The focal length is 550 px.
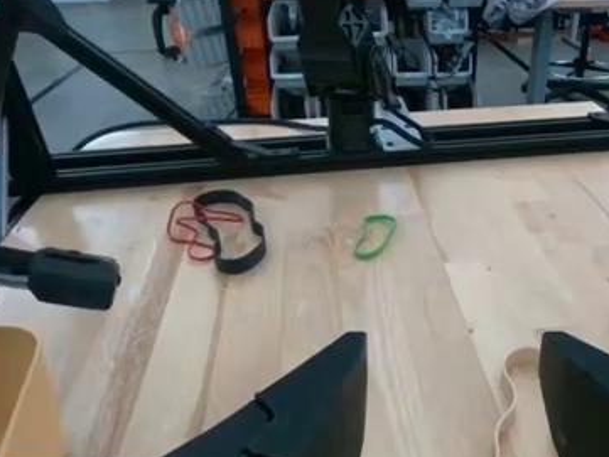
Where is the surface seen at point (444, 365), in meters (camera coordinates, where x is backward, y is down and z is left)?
(-0.362, 0.094, -0.096)

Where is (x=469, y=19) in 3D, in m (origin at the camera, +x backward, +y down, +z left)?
(-2.041, -0.798, -0.631)

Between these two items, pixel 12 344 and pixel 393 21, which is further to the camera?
pixel 393 21

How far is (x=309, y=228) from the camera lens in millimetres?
540

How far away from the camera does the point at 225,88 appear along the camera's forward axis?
2.72 metres

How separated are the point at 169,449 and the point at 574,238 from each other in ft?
1.24

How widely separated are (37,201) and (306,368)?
63.5cm

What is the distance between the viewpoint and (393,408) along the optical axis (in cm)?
33.5

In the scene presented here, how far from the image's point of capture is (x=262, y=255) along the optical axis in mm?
503

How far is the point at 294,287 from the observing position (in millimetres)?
461

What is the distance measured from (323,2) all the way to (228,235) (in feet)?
0.80

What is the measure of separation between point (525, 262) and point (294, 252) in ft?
0.68

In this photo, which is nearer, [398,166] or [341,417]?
[341,417]

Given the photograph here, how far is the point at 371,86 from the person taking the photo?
61.3 cm

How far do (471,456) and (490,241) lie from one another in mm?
235

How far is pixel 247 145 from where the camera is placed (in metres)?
0.66

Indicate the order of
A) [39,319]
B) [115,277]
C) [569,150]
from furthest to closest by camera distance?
[569,150]
[39,319]
[115,277]

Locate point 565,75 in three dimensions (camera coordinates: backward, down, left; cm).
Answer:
(-312.9, -93.7, -157.9)

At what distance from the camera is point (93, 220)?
60.0 centimetres

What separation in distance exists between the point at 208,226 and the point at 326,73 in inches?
8.05

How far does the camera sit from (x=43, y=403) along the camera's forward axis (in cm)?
30.2

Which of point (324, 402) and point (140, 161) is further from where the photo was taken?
point (140, 161)

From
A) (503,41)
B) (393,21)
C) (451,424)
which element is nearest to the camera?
(451,424)
